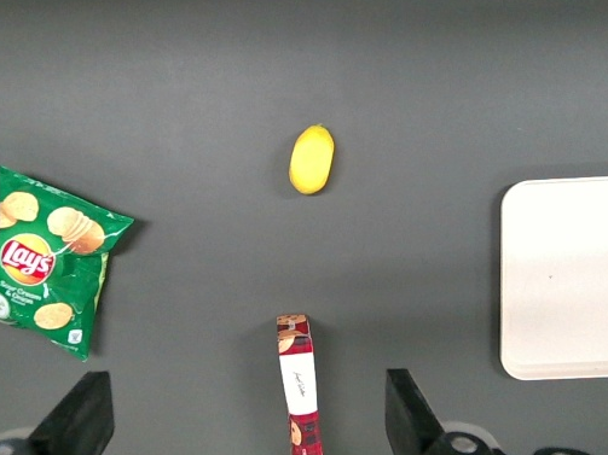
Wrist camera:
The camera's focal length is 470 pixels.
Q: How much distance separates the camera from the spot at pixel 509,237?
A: approximately 596mm
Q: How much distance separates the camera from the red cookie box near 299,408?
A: approximately 528mm
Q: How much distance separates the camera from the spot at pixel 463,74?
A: approximately 567mm
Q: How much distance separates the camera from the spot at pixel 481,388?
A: approximately 623mm
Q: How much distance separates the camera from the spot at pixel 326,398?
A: approximately 617mm
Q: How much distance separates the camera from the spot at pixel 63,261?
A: approximately 522mm
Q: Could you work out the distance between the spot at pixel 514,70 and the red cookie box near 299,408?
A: approximately 470mm
